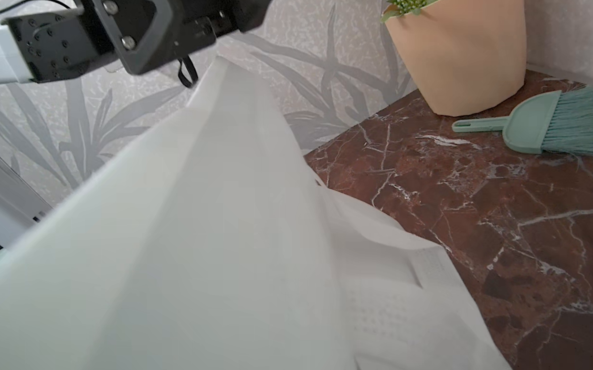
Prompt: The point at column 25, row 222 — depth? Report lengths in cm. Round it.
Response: 43 cm

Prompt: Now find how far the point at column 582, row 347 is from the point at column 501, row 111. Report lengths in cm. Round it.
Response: 33 cm

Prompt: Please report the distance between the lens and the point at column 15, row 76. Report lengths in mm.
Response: 316 mm

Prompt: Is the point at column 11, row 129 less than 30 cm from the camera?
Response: no

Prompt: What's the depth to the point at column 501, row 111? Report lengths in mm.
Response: 458 mm

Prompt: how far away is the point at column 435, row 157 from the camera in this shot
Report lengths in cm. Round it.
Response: 46 cm

